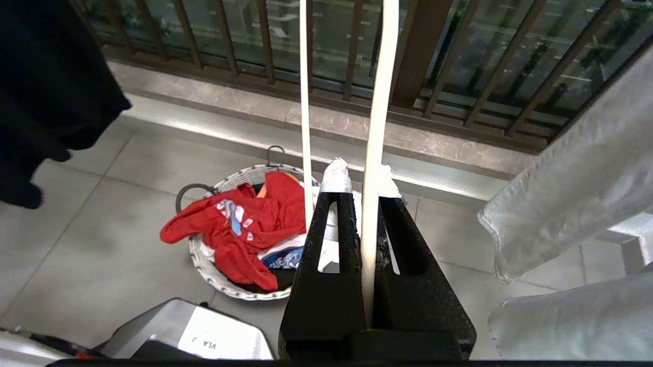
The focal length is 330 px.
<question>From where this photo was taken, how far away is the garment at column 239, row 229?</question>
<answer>The garment at column 239, row 229 sits about 74.5 cm away.</answer>
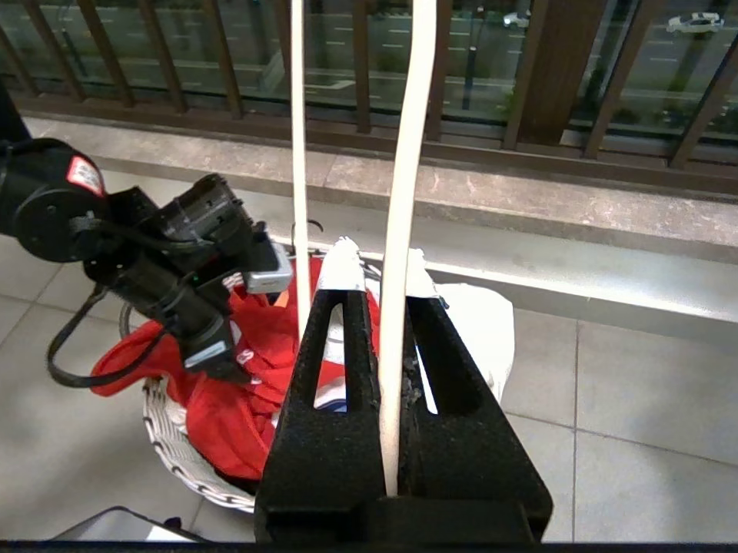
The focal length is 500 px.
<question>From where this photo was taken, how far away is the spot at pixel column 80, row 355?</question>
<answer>The spot at pixel column 80, row 355 sits about 100.5 cm away.</answer>
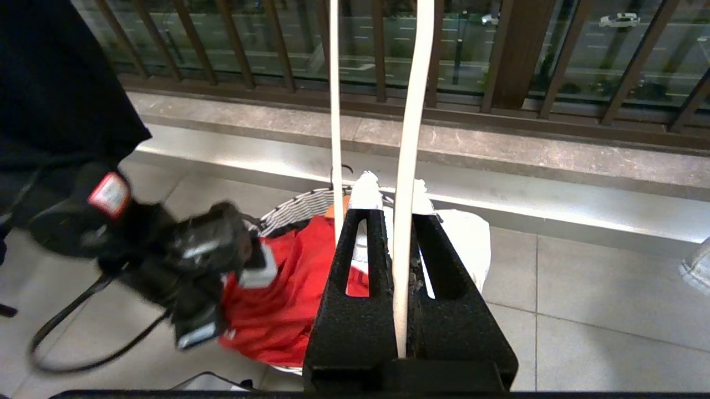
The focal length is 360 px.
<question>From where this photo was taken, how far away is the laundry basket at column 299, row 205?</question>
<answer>The laundry basket at column 299, row 205 sits about 74.2 cm away.</answer>
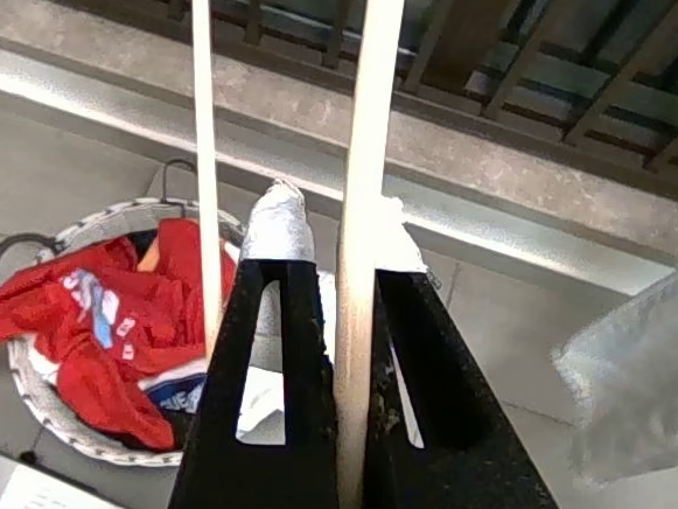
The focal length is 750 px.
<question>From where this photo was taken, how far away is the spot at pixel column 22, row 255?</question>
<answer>The spot at pixel column 22, row 255 sits about 127.0 cm away.</answer>
